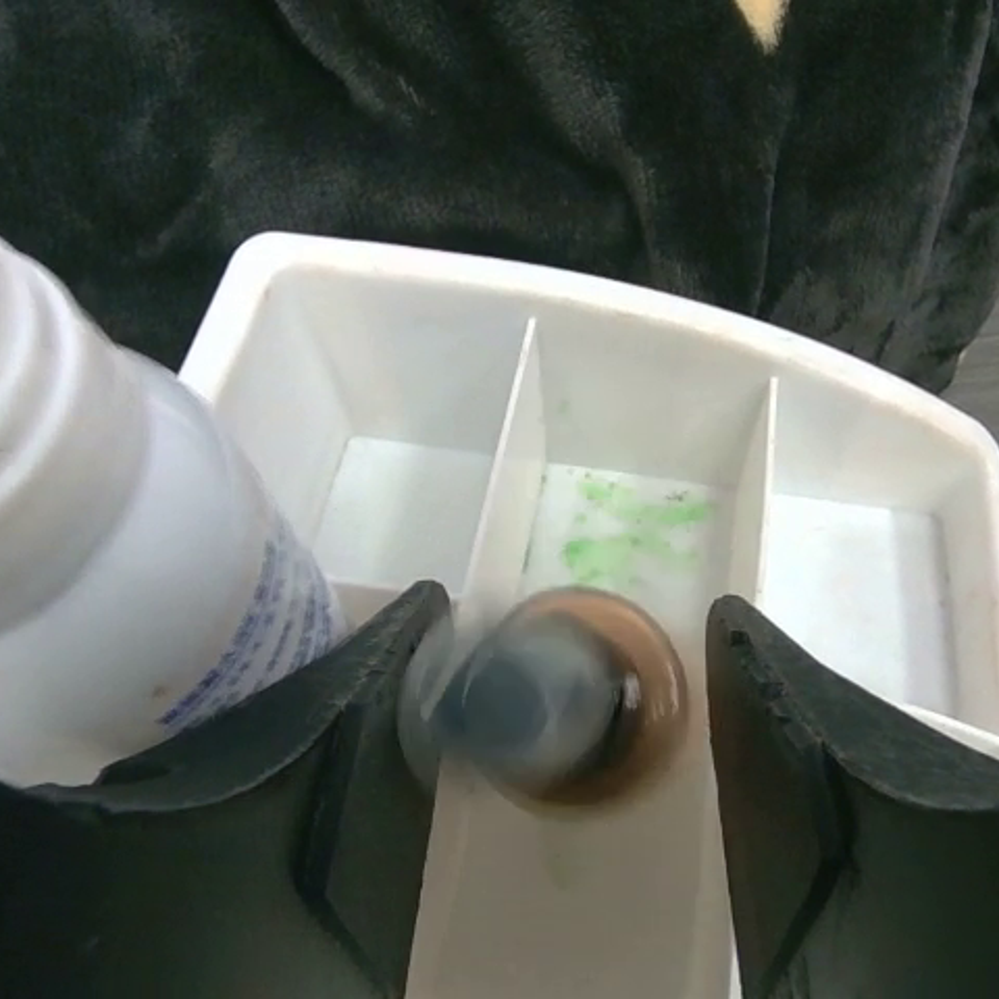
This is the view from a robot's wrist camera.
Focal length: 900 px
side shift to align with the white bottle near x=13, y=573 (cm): 3.8 to the left
